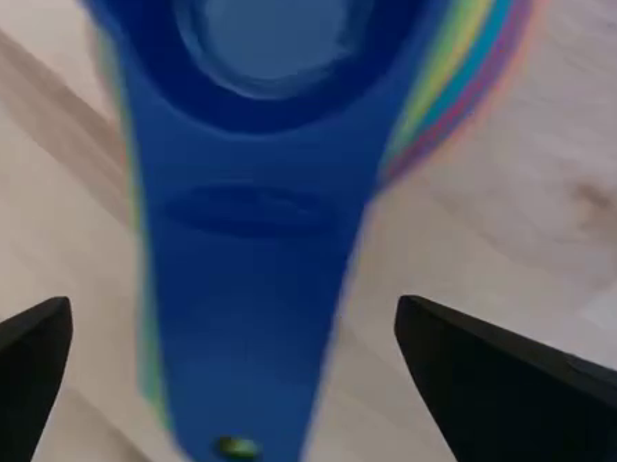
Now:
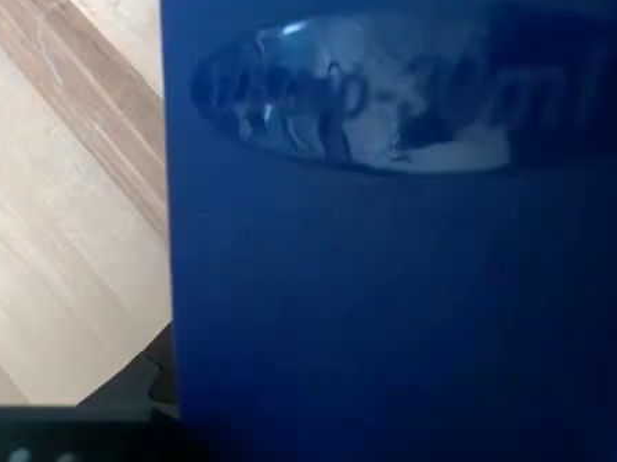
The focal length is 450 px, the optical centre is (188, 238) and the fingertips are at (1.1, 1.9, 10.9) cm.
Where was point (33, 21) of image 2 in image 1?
[43, 104]
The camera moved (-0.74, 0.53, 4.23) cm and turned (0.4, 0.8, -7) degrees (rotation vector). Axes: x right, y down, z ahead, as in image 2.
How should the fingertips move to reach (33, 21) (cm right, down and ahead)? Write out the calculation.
In image 1: (43, 104)
Lens distortion: small
Without the rotation = (43, 104) rotated by (-0.4, -0.8, 7) degrees = (54, 90)
Disparity in y = 90 - 21 = 69 px
Pixels from centre = 90 - 238 = -148 px
Depth = (focal length · move down - pixels from centre · move ahead) / disparity = (450 · 0.53 - (-148) · 4.23) / 69 = (238.5 - (-626.04)) / 69 = 864.54 / 69 = 12.5 cm
Right of the camera = (x - centre x) · depth / focal length = (33 - 188) · 12.5 / 450 = -4.3 cm
Down from the camera = (y - centre y) · depth / focal length = (21 - 238) · 12.5 / 450 = -6.0 cm
From the fingertips = (right, down, depth) - fingertips = (-4.3, -6.0, 12.5) - (1.1, 1.9, 10.9) = (-5.4, -7.9, 1.6) cm
If I closed now, would that point be between the fingertips? no
